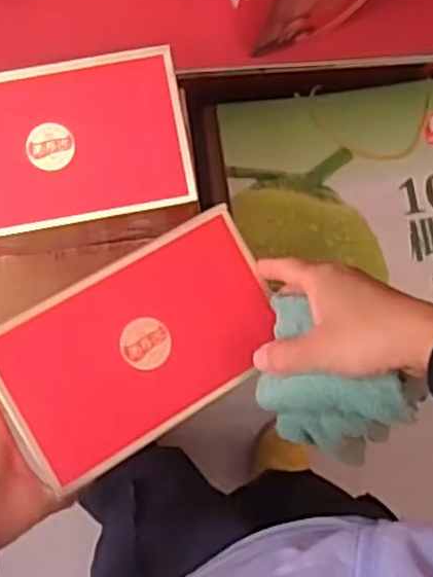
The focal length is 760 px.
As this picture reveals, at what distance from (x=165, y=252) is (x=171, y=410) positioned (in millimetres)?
102

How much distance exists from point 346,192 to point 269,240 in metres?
0.12

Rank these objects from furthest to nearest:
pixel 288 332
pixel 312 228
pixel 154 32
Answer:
1. pixel 312 228
2. pixel 154 32
3. pixel 288 332

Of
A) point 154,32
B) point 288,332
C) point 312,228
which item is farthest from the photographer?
point 312,228

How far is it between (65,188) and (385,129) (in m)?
0.59

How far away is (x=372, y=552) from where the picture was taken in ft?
1.12

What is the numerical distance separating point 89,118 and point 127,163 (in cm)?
4.0

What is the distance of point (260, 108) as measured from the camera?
961 mm

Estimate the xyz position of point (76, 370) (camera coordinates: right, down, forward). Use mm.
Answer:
(-87, 50, 476)

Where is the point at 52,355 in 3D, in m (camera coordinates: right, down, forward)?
(-0.101, 0.041, 0.472)

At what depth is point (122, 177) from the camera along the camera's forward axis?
52.2cm

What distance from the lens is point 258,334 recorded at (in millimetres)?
514

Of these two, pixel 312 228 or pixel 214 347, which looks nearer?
pixel 214 347

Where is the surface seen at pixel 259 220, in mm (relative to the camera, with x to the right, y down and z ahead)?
(54, -87, 957)

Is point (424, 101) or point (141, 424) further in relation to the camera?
point (424, 101)

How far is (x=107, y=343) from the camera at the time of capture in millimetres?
482

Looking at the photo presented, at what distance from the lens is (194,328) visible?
50.1cm

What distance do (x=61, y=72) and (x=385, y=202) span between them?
0.57 metres

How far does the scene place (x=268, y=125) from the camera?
0.96 meters

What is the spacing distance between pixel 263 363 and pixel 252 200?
501 mm

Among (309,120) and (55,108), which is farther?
(309,120)

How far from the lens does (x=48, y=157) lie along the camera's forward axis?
0.52m

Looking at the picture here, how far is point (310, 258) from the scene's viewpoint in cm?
98.4
